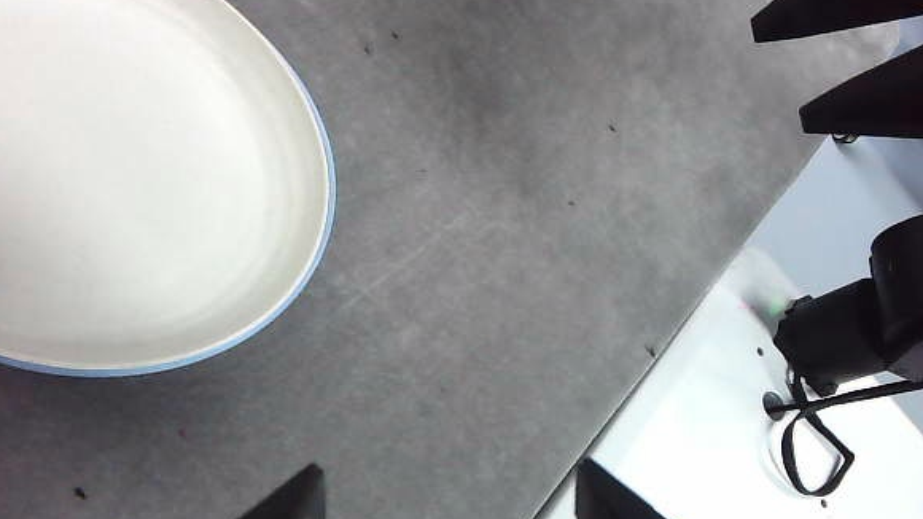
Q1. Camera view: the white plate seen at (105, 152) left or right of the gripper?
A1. Left, judging by the image.

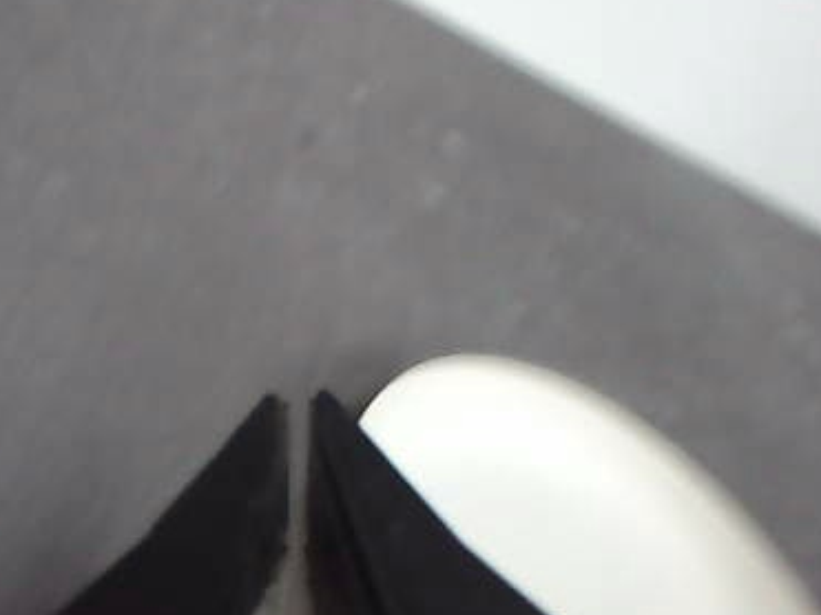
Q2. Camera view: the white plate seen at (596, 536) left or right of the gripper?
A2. Right, judging by the image.

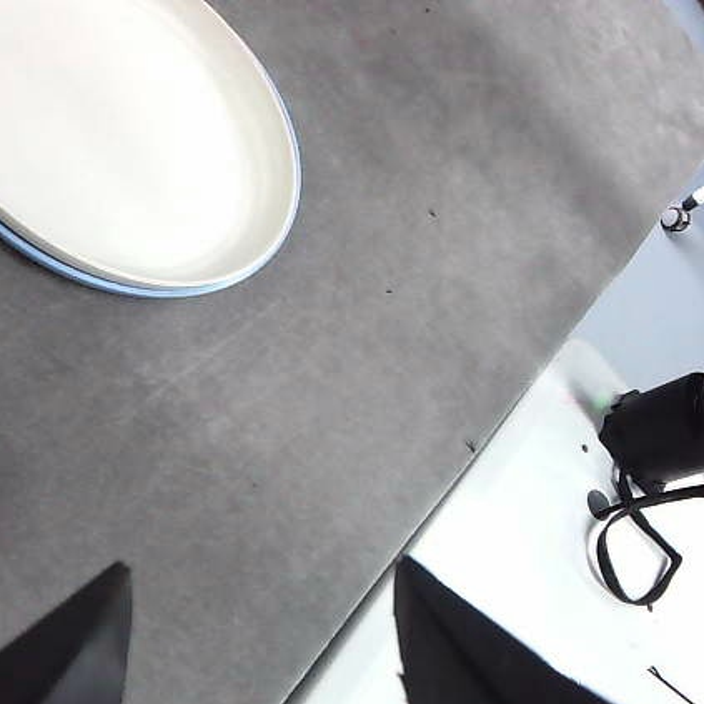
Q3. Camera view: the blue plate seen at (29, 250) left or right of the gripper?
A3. Left, judging by the image.

